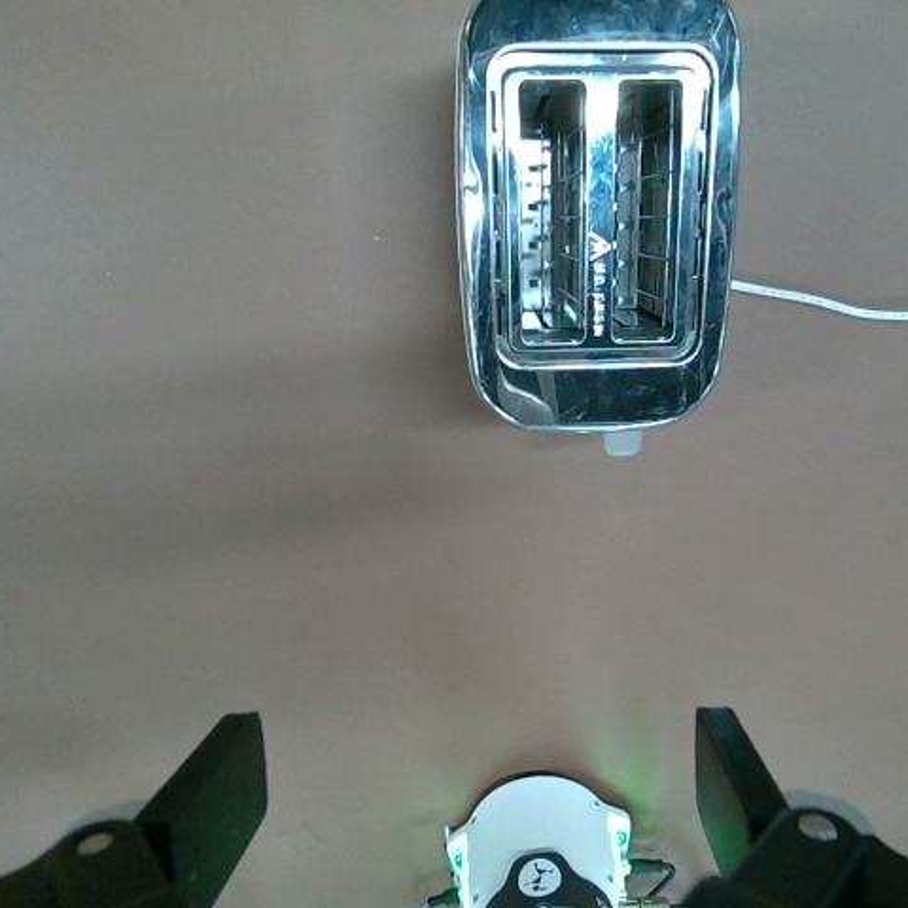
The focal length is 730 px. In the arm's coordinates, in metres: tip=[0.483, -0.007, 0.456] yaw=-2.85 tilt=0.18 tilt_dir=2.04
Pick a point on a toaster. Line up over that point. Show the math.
Toaster: at (598, 407)
Going straight down, the gripper lands at: (490, 366)
Gap right in the picture ~ 0.065 m
Gap up in the picture ~ 0.005 m, ignoring height (the point only appears below the landing spot because of the viewpoint)
Picture right, in the arm's axes = (cos(yaw), sin(yaw)) = (cos(-2.85), sin(-2.85)) = (-0.958, -0.287)
Picture up, in the arm's axes = (-sin(yaw), cos(yaw)) = (0.287, -0.958)
Move = gap right * picture right + gap up * picture up = 0.065 * (-0.958, -0.287) + 0.005 * (0.287, -0.958) = (-0.061, -0.023) m
New position = tip + move = (0.483, -0.007) + (-0.061, -0.023) = (0.422, -0.030) m
Length of the move = sqrt((-0.061)**2 + (-0.023)**2) = 0.065 m
Lined up before the move (within 0.02 m)? 0.065 >= 0.02, so no
